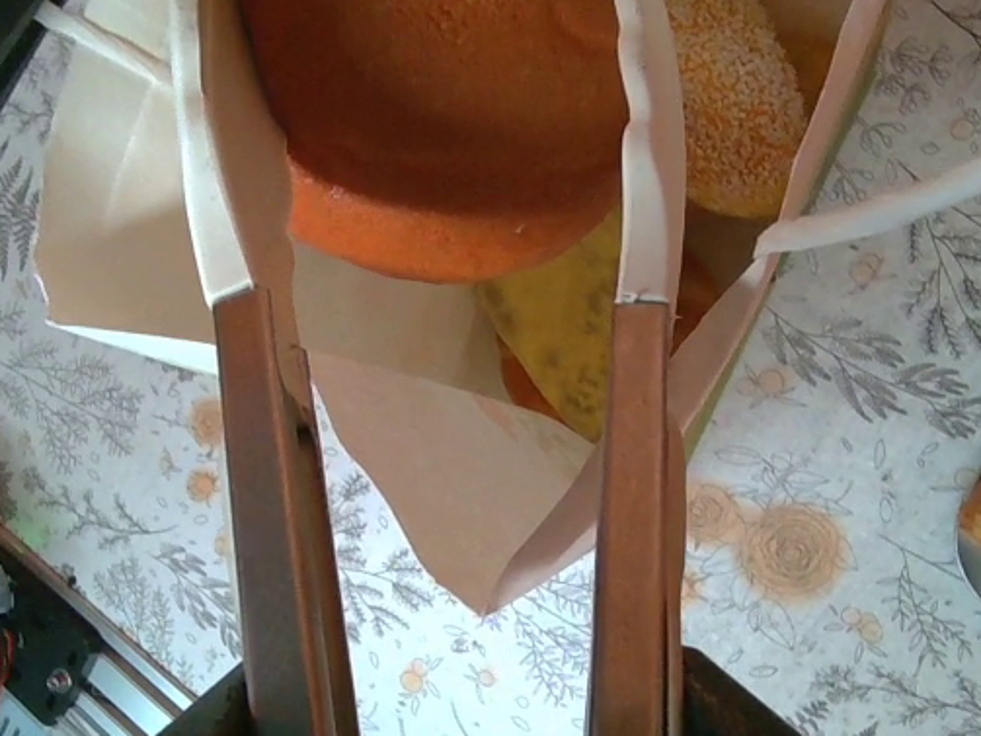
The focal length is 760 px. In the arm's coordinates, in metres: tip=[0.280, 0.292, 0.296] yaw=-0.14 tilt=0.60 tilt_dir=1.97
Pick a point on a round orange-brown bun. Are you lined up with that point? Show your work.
Round orange-brown bun: pixel (441, 123)
Where the gripper would land if lowered straight down: (663, 522)
Offset right in the picture ≈ -0.010 m
Offset up in the picture ≈ 0.083 m
Picture right, in the arm's axes = (cos(yaw), sin(yaw)) = (cos(-0.14), sin(-0.14)) = (0.990, -0.140)
Picture up, in the arm's axes = (-sin(yaw), cos(yaw)) = (0.140, 0.990)
Move = offset right * picture right + offset up * picture up = -0.010 * (0.990, -0.140) + 0.083 * (0.140, 0.990) = (0.002, 0.084) m
New position = tip + move = (0.280, 0.292) + (0.002, 0.084) = (0.282, 0.376) m
Length of the move = sqrt(0.002^2 + 0.084^2) = 0.084 m
Lined up (within 0.02 m)? 0.084 >= 0.02, so no
